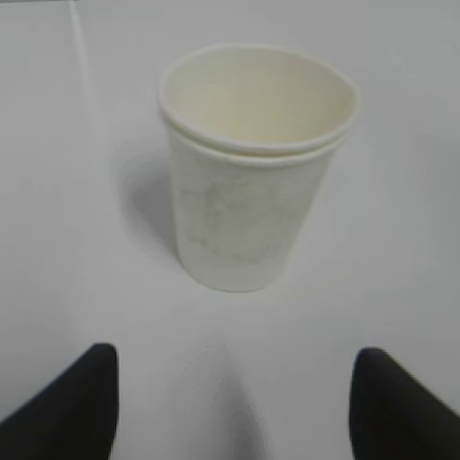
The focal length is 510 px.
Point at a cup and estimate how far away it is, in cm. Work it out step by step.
Pixel: (259, 115)
Endpoints: (181, 259), (282, 50)
Size in pixels = sqrt((282 - 181)^2 + (259 - 50)^2) = 232 px
True size: about 9.6 cm
Distance from the camera = focal length * true size / size in pixels = 510 * 9.6 / 232 = 21.1 cm
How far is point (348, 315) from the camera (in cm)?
22.0
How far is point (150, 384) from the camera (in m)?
0.189
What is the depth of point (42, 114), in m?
0.304
